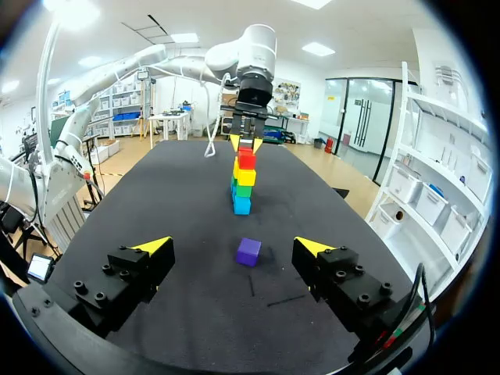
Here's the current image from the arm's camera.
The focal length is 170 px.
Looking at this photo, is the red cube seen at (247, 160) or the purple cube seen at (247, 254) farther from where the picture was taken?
The red cube.
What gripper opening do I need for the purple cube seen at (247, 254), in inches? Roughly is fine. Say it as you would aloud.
One inch.
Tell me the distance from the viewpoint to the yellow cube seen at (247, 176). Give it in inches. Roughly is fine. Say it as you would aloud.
Thirteen inches.
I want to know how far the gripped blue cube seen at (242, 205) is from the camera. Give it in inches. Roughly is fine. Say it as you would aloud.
Thirteen inches.
